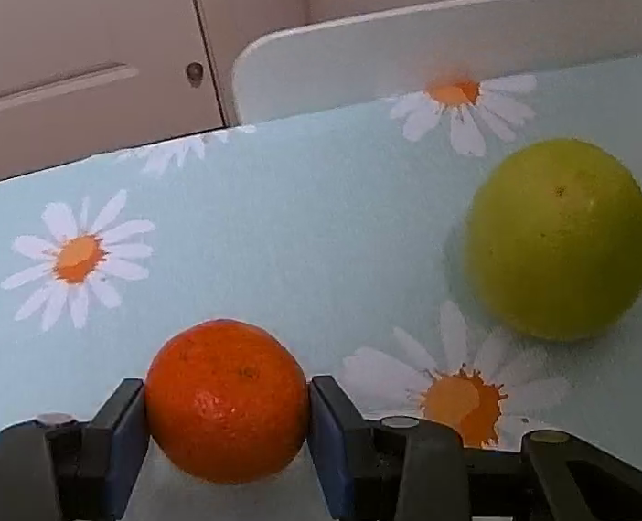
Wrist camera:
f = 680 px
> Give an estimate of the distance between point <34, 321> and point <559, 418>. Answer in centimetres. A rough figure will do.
About 16 cm apart.
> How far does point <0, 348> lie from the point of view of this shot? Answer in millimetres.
202 mm.
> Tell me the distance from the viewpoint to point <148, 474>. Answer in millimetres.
That's 175 mm.
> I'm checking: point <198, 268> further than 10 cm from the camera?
yes
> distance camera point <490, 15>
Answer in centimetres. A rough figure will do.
Depth: 24 cm.
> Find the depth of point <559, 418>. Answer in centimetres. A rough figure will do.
Roughly 18 cm.
